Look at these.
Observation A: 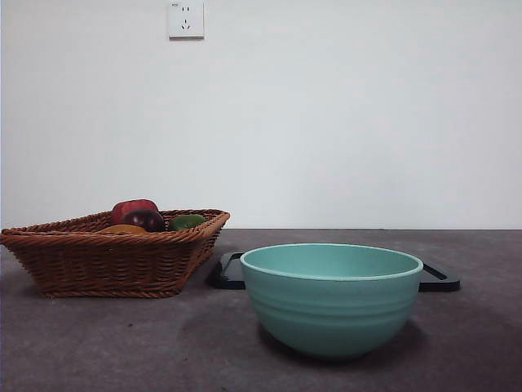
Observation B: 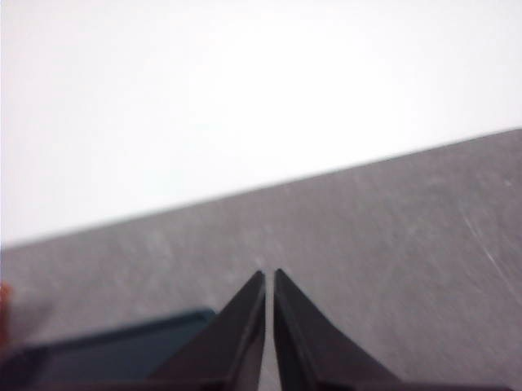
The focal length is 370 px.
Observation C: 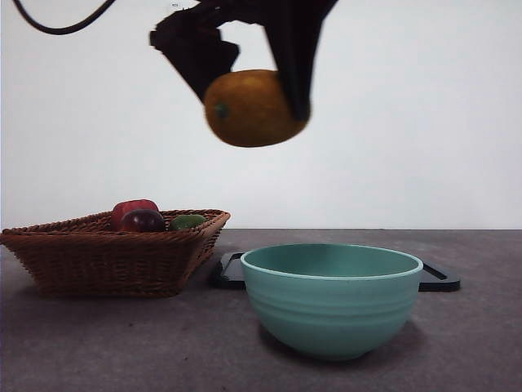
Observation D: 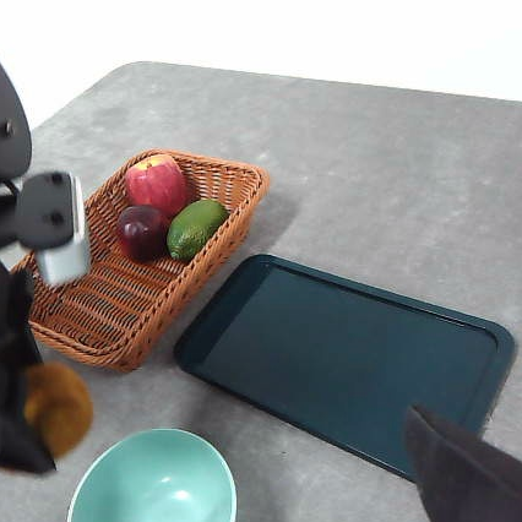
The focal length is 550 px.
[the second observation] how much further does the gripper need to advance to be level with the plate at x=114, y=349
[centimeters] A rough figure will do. 22 centimetres
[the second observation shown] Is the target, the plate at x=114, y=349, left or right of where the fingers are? Left
